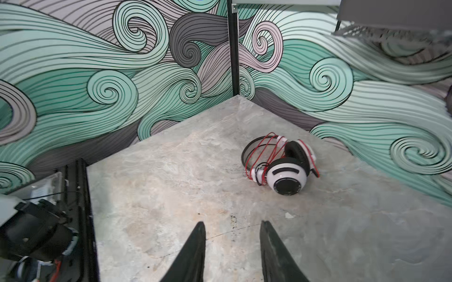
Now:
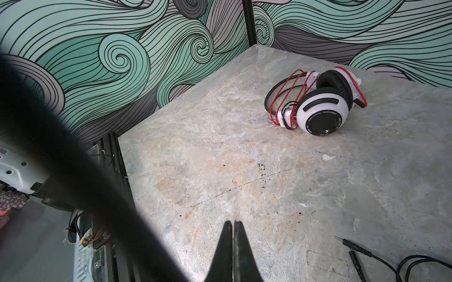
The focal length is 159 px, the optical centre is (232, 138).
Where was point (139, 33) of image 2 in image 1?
[132, 72]
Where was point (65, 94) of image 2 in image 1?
[38, 118]
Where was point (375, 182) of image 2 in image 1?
[323, 244]
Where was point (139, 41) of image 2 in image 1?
[131, 79]
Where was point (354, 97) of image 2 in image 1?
[311, 167]
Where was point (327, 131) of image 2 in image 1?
[290, 192]
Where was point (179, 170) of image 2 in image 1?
[152, 214]
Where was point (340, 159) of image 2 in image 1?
[299, 219]
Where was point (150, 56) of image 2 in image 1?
[140, 92]
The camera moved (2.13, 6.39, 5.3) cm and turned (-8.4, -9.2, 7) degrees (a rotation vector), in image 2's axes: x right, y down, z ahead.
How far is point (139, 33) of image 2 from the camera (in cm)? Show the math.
Match in image 1: (132, 72)
Lens distortion: small, but non-square pixels can throw off triangulation
Depth by eye: about 53.6 cm
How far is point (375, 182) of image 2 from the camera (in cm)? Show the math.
Match in image 1: (323, 244)
Lens distortion: small, but non-square pixels can throw off triangulation
Depth by eye: about 28.9 cm
